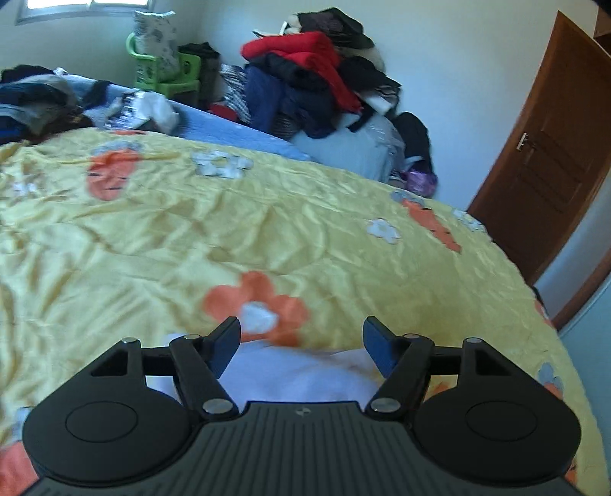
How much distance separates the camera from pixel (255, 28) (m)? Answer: Depth: 1.696 meters.
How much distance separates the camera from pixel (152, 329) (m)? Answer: Depth: 0.208 meters.
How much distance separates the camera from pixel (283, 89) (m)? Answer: Depth: 1.177 meters.
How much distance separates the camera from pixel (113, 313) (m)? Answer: Depth: 0.203 meters.
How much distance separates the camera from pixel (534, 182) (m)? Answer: Depth: 1.488 meters.
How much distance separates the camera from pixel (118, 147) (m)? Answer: Depth: 0.399 meters.
